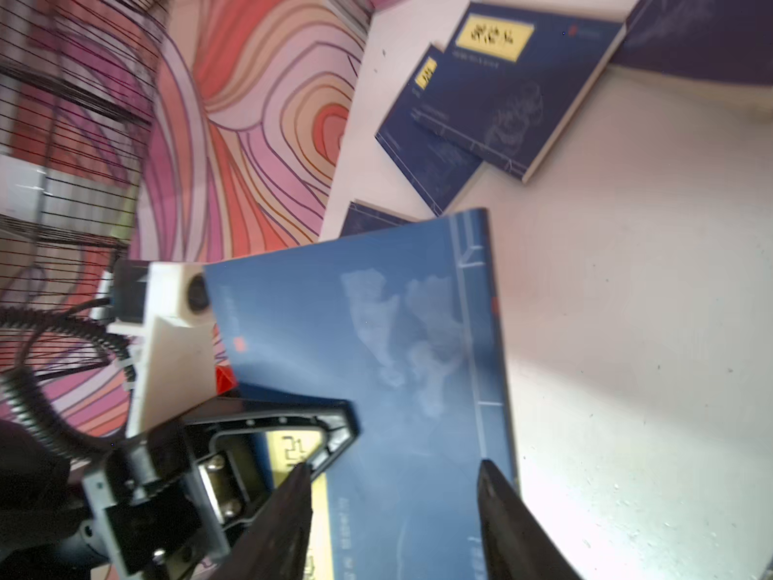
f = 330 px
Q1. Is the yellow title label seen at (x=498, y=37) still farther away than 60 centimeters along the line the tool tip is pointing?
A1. no

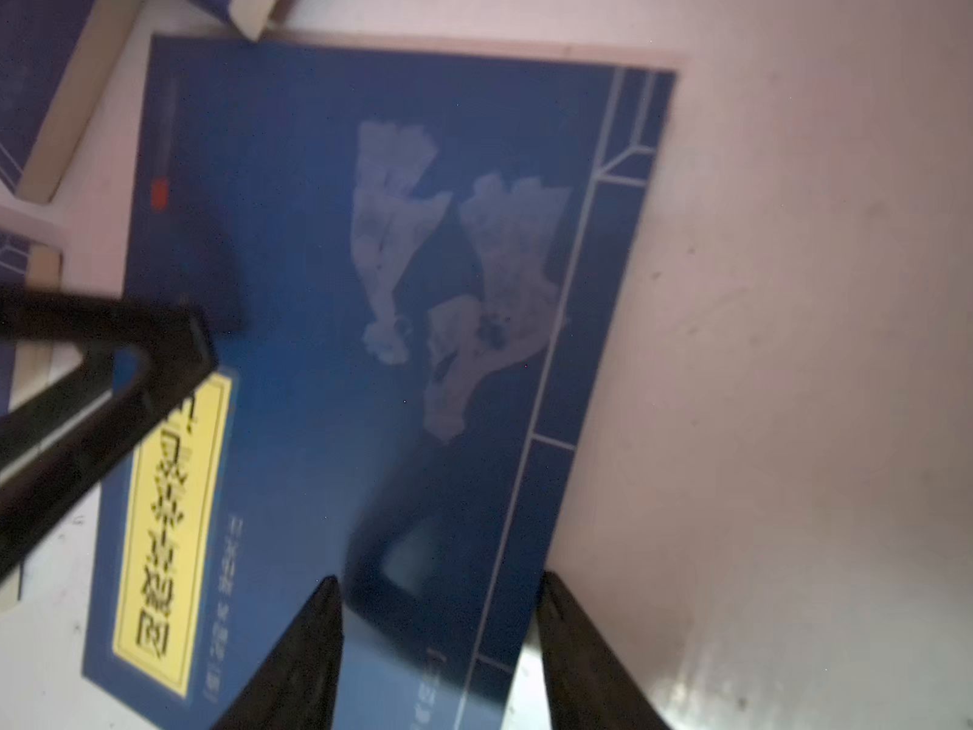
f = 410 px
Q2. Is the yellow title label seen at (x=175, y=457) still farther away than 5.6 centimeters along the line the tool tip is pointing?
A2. no

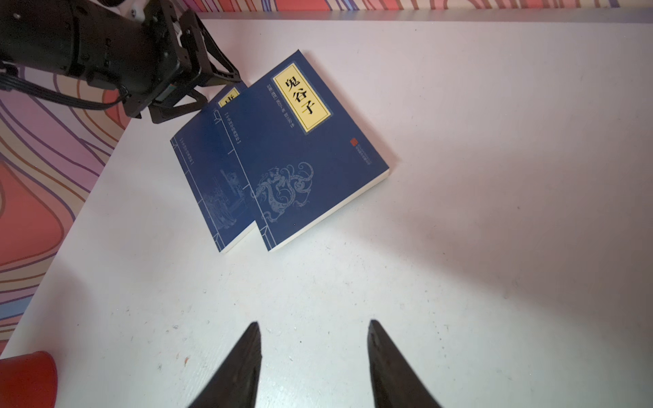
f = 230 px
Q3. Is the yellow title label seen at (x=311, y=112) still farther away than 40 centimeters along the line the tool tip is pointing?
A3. no

